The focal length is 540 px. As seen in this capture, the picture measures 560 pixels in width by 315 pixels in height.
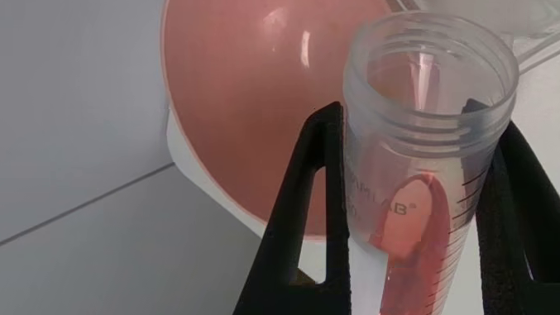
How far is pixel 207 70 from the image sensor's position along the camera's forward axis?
30.4 centimetres

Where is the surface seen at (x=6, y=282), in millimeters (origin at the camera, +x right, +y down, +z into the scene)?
(-187, 86, 406)

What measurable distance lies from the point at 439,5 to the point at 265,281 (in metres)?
0.220

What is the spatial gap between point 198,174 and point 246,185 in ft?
0.485

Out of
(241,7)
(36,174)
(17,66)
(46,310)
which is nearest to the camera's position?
(241,7)

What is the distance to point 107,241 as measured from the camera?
0.474 m

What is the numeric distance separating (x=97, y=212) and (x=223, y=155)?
177 mm

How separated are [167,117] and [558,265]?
387 millimetres

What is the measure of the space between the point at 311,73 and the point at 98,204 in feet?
0.702

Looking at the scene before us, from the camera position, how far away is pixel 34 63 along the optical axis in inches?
12.56

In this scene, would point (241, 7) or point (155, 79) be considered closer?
point (241, 7)

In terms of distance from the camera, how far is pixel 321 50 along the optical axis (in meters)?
0.304

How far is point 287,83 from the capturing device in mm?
318

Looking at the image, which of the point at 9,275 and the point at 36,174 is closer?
the point at 36,174

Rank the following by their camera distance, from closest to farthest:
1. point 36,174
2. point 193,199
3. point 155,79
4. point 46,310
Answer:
point 36,174 → point 155,79 → point 46,310 → point 193,199

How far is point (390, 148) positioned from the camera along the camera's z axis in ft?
0.322

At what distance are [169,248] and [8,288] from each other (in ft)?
0.570

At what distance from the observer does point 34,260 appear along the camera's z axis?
1.359ft

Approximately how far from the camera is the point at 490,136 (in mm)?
96

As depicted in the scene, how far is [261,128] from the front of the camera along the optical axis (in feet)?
1.043

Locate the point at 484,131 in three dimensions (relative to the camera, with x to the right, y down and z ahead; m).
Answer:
(0.038, -0.005, 0.094)

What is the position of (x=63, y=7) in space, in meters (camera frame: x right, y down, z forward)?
(-0.117, -0.083, 0.311)
